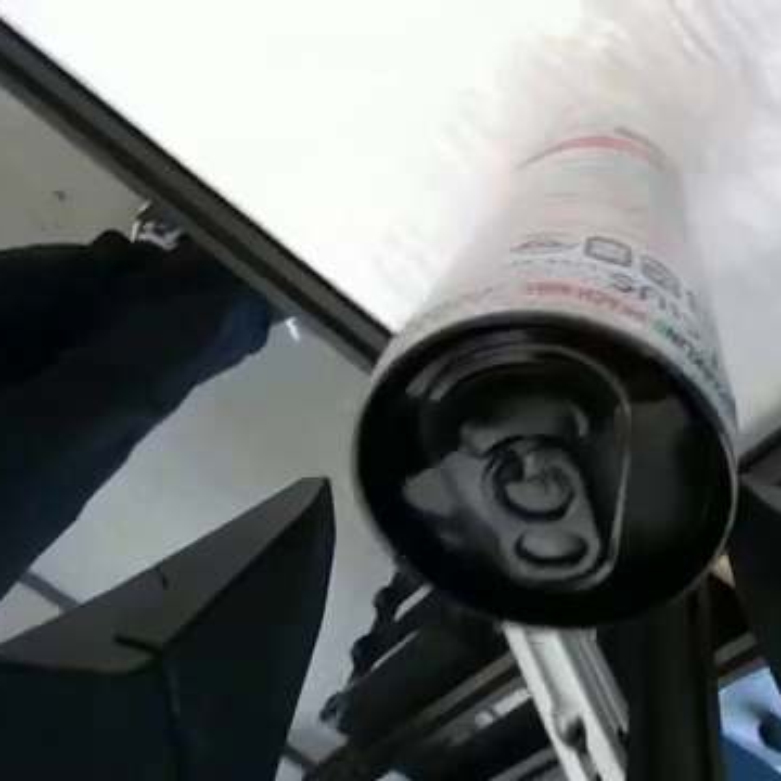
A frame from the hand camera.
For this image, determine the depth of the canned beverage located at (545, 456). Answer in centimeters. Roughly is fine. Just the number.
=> 10
